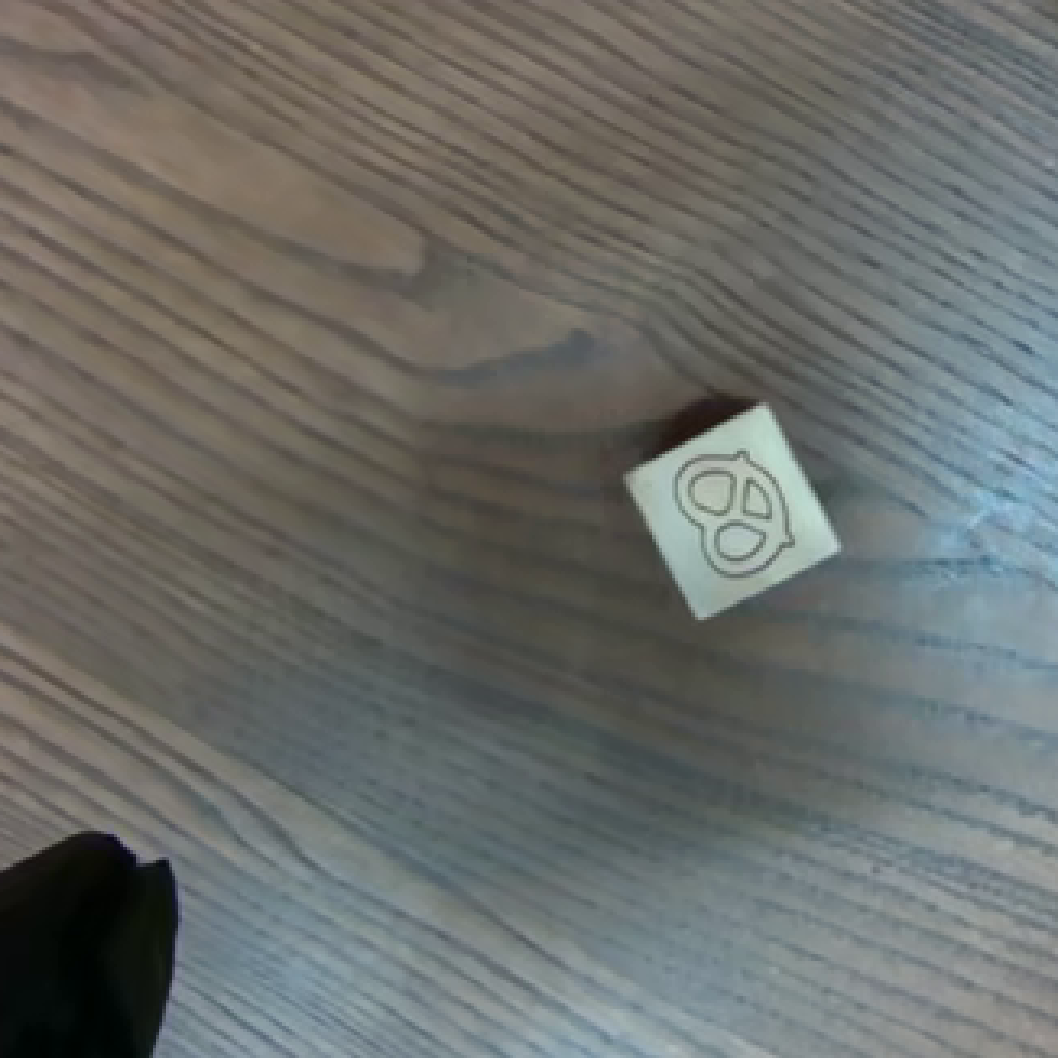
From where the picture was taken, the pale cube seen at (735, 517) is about 19 centimetres away.
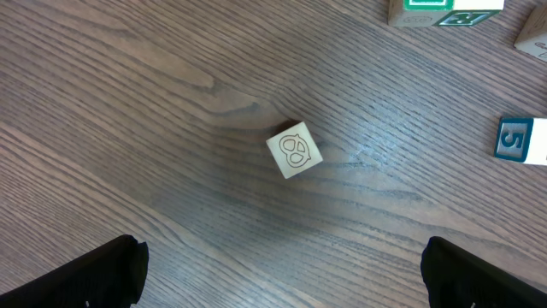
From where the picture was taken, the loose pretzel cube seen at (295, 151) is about 19 centimetres away.
